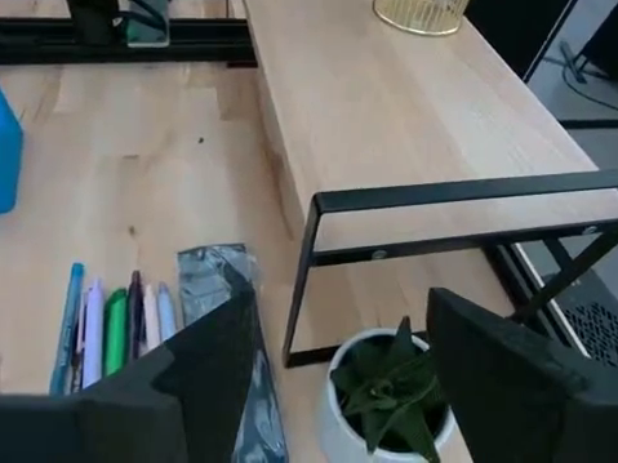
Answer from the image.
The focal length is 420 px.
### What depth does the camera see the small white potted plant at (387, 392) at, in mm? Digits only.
226

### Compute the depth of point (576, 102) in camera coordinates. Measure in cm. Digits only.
223.8

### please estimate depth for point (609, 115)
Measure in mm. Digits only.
2204

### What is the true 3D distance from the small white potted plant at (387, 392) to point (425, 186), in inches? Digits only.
4.5

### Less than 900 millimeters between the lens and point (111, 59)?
yes

